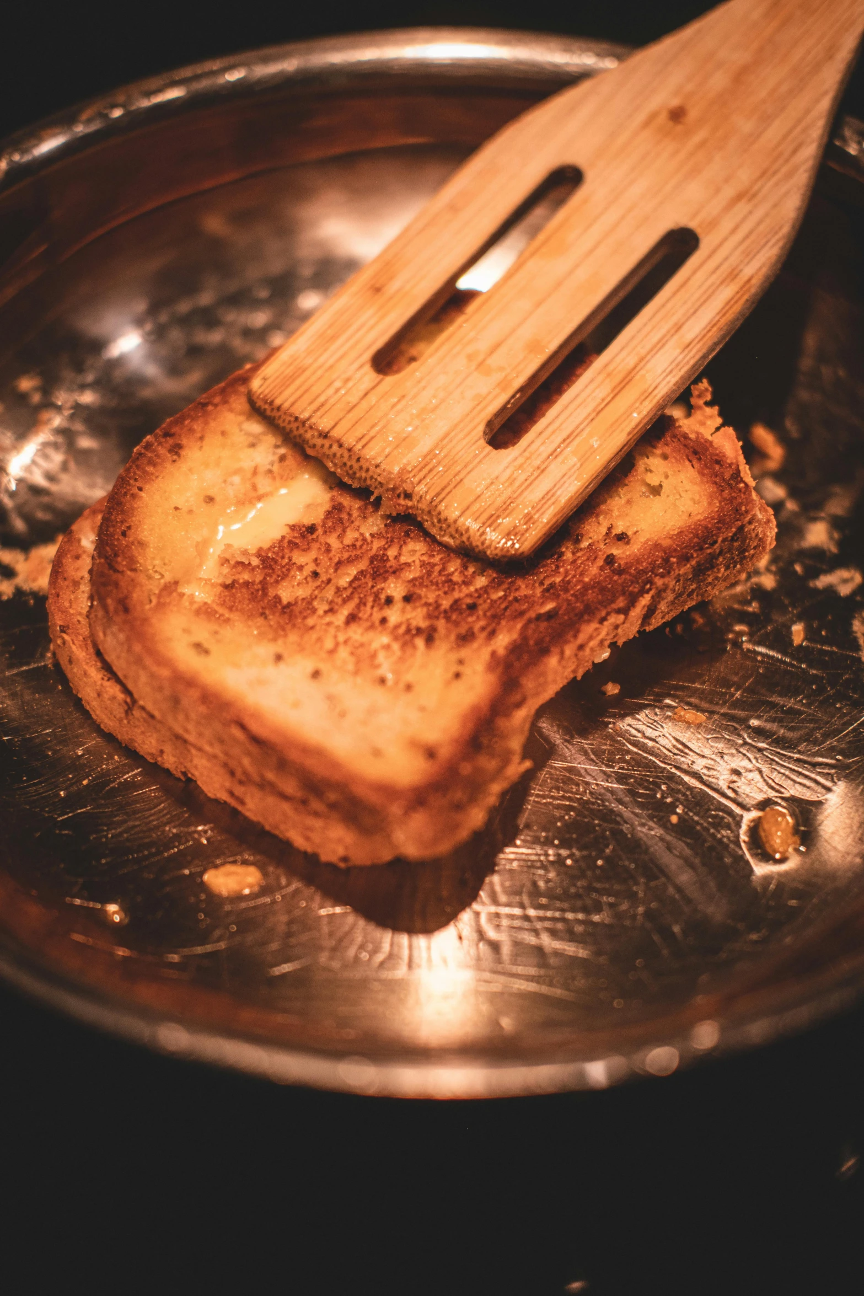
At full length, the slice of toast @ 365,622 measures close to 11.8 cm.
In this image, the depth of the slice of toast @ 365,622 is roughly 19.4 cm.
